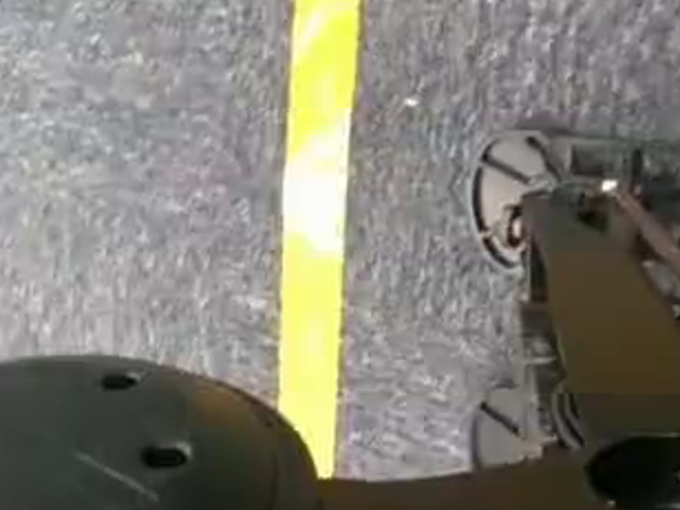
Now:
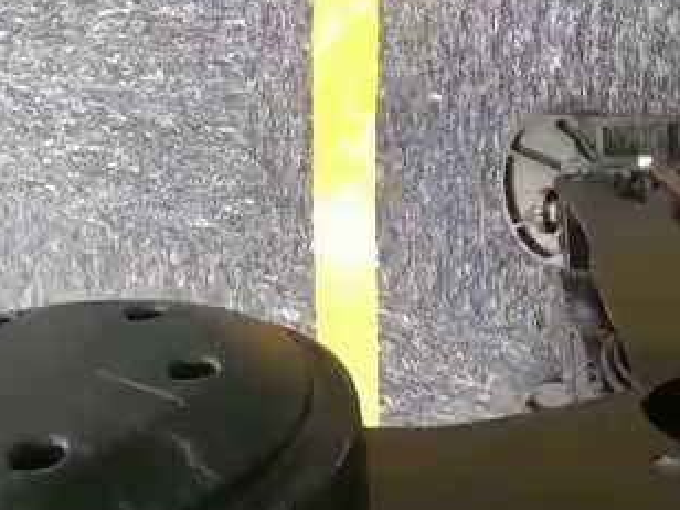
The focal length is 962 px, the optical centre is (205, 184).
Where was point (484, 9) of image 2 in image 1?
[463, 20]
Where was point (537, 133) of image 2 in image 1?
[507, 146]
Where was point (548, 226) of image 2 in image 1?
[511, 240]
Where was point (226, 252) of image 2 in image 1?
[195, 238]
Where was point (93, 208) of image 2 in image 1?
[65, 184]
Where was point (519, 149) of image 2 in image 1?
[489, 160]
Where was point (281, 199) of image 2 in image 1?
[252, 190]
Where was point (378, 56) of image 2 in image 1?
[357, 56]
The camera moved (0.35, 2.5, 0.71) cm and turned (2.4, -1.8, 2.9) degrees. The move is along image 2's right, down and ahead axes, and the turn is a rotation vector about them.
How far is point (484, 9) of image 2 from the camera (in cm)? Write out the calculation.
Same point in image 1: (463, 20)
Lens distortion: small
Corrected for the turn = (463, 20) rotated by (-2.4, 1.8, -2.9) degrees = (486, 46)
Parallax in y = 46 − 9 = 37 px
Pixels from centre = 46 − 184 = -138 px
Depth = (focal length × move down − pixels from centre × move ahead) ÷ parallax = (962 × 2.5 − (-138) × 0.71) ÷ 37 = (2405 − (-97.98)) ÷ 37 = 2502.98 ÷ 37 = 67.6 cm
